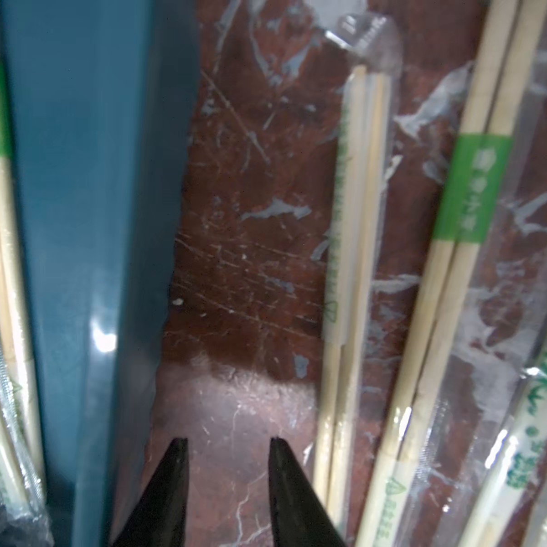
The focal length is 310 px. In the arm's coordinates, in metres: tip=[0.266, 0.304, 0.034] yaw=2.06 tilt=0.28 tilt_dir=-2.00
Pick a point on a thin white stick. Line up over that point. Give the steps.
Thin white stick: pixel (517, 468)
Spot straight below the gripper: (240, 399)
Offset right in the picture ≈ 0.095 m
Offset up in the picture ≈ -0.011 m
Picture right, in the arm's axes = (cos(yaw), sin(yaw)) = (cos(2.06), sin(2.06)) = (-0.470, 0.883)
Picture up, in the arm's axes = (-sin(yaw), cos(yaw)) = (-0.883, -0.470)
Move = offset right × picture right + offset up × picture up = 0.095 × (-0.470, 0.883) + (-0.011) × (-0.883, -0.470) = (-0.035, 0.089) m
Target = tip + move = (0.266, 0.304) + (-0.035, 0.089) = (0.231, 0.393) m
Length of the move = √((-0.035)² + 0.089²) = 0.096 m
Lined up already (within 0.02 m)? 0.096 ≥ 0.02, so no
